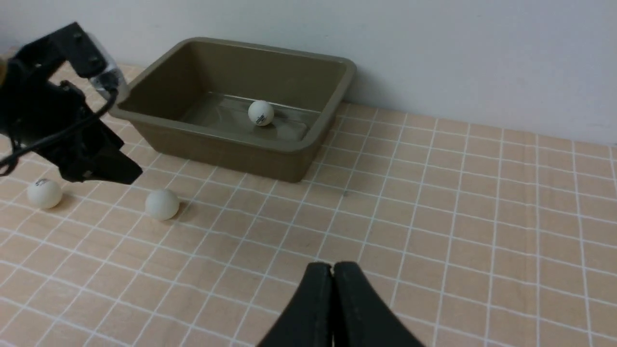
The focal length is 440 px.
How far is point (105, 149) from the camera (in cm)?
40.9
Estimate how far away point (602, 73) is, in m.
0.568
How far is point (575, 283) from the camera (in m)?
0.475
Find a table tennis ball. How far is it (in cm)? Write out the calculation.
Location: (44, 192)
Edges: (44, 178), (44, 208)
Size in the image = 208 - 178 = 30 px
Real size ≈ 3.9 cm
Distance from the camera = focal length × real size / size in the image = 440 × 3.9 / 30 = 57.2 cm
